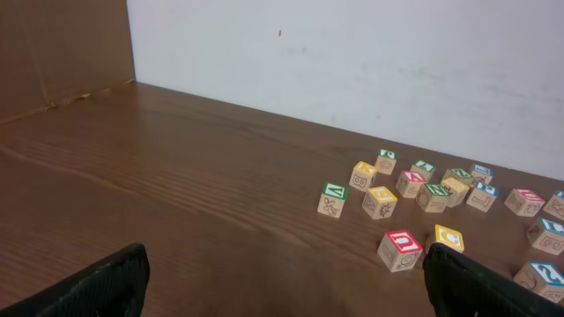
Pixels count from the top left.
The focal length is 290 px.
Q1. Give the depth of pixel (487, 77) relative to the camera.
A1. 19.8in.

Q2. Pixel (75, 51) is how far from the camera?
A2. 21.7in.

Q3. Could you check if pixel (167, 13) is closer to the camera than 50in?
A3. Yes.

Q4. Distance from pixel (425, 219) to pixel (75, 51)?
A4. 27.0in.

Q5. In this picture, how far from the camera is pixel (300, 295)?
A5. 10.6in.

